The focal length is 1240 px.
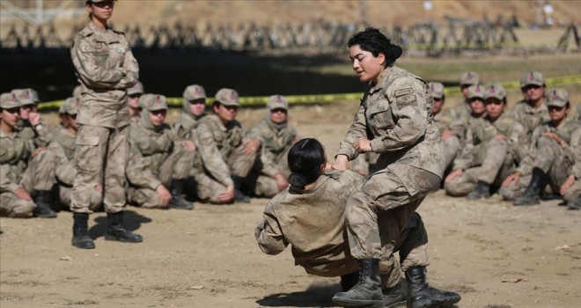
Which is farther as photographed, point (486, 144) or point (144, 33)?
point (144, 33)

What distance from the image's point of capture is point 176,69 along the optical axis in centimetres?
3203

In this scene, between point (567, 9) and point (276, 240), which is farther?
point (567, 9)

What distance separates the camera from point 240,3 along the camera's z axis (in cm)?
6150

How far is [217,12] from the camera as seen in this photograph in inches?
2370

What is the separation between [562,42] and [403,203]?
3293 cm

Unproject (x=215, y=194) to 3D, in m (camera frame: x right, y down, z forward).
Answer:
(-0.87, 0.46, 14.27)

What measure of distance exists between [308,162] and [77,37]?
403cm

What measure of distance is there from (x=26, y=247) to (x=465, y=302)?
4576 millimetres

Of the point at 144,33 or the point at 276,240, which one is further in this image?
the point at 144,33

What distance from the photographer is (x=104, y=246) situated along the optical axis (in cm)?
1166

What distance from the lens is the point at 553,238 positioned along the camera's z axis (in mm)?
11648

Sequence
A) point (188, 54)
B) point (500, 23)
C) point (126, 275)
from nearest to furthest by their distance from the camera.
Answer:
point (126, 275), point (188, 54), point (500, 23)

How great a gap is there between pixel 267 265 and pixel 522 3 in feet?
178

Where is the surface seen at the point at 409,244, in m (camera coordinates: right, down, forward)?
(0.83, 0.63, 8.64)

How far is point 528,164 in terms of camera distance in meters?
14.0

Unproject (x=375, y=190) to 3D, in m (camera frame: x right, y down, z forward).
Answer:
(0.56, 0.24, 8.11)

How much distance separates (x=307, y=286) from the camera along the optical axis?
9.73 metres

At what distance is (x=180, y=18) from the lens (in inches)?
2355

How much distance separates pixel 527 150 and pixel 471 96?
963mm

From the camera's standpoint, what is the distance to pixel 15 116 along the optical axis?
13.0 metres

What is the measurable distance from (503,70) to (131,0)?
1428 inches

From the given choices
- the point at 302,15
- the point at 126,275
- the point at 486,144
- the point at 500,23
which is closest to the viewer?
the point at 126,275
